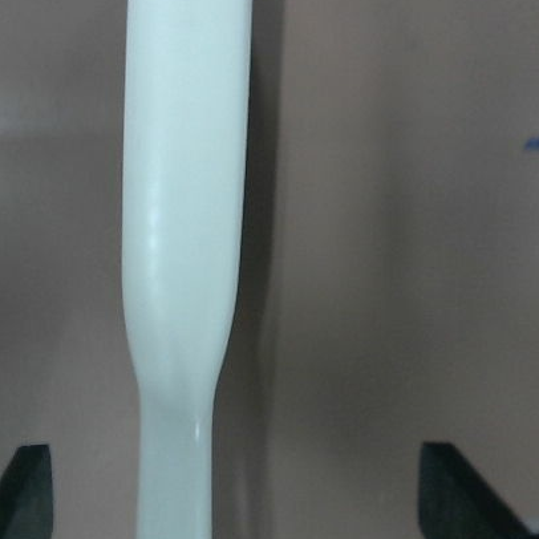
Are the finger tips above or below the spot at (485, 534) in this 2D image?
above
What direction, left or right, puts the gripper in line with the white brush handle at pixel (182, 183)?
left
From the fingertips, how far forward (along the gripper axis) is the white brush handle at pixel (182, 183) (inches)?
about 1.1in
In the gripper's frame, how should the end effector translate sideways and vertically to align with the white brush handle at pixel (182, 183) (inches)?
left by 0.6in, then up by 2.8in
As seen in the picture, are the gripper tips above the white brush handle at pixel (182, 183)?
no
